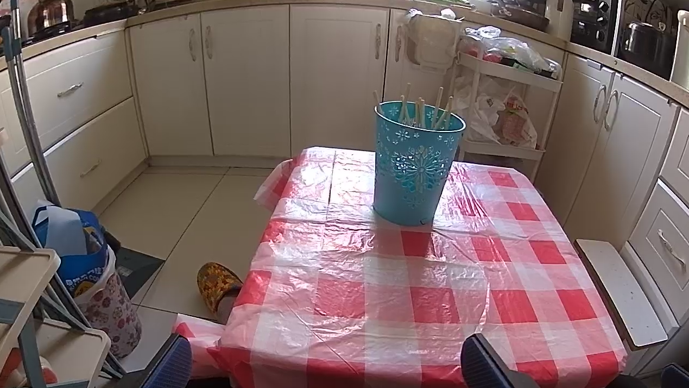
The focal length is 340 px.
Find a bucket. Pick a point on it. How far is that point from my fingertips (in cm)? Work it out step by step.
Where the fingertips would meet: at (323, 330), depth ≈ 13.1 cm
Bucket: at (412, 158), depth ≈ 41.5 cm
Forward = object depth − fingertip depth = 41.5 − 13.1 = 28.4 cm
Right of the fingertips ≈ 11.5 cm
Down from the fingertips ≈ -14.4 cm
Straight-line distance = √(forward² + right² + down²) = √(28.4² + 11.5² + (-14.4)²) = 33.9 cm
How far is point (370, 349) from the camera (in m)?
0.321
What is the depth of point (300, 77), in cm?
119.8
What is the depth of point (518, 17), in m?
0.919
